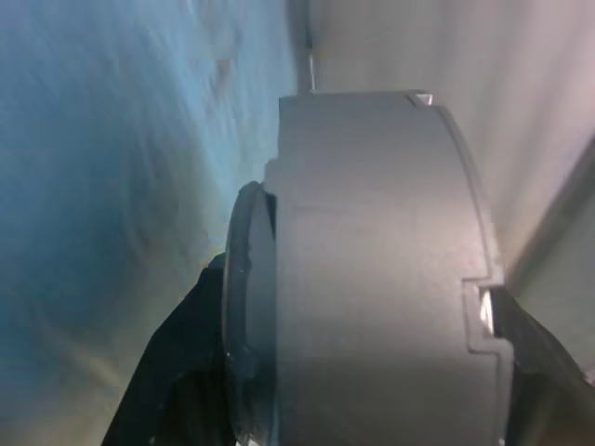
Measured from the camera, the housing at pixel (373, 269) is 2.3 inches away.
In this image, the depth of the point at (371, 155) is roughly 2.6 inches.
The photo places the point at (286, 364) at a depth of 2.2 inches.
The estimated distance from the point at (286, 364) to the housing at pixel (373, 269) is 0.8 inches.
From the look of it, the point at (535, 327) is 2.8 inches from the camera.
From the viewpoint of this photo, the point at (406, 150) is 2.6 inches away.
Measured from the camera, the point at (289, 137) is 2.7 inches away.
